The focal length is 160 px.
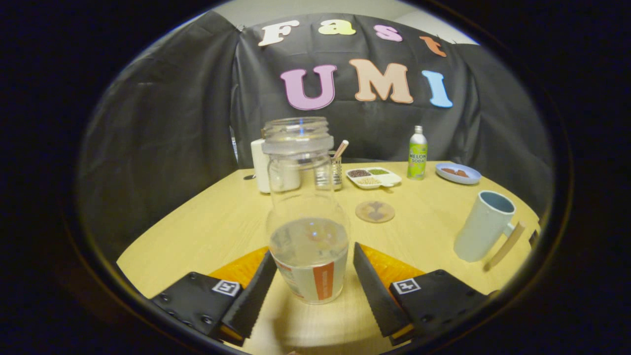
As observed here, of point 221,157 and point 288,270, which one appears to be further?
point 221,157

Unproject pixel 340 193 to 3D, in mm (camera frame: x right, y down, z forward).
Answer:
(52, 27, 411)

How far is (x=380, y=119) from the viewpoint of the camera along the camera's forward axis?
2.420 feet

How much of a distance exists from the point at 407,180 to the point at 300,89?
0.71 metres

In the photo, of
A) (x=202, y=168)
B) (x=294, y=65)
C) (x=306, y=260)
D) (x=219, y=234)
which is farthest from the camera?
(x=294, y=65)

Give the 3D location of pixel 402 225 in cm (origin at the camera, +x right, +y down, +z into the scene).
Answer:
(15.0, 8.6, 26.1)

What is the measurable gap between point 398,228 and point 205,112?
32.84 inches

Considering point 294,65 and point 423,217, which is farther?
point 294,65

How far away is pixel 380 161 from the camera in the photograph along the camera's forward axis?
824mm

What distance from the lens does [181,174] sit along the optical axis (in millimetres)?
432

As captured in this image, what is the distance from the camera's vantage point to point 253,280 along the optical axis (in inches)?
3.15

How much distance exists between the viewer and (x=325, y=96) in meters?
0.71

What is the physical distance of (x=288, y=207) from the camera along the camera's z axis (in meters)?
0.10

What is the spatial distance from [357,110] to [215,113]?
0.71m

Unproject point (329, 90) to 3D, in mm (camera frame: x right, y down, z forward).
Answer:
(46, -546, 699)

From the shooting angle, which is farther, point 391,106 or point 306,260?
point 391,106

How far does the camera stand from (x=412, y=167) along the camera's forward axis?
1.506ft

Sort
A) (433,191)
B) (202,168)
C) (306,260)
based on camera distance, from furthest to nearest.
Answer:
(202,168)
(433,191)
(306,260)

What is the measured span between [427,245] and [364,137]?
2.309 ft

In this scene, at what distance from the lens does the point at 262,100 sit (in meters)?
0.73

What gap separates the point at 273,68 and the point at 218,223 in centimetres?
90.9

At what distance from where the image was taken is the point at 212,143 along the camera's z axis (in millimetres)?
596

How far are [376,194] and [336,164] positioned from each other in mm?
144
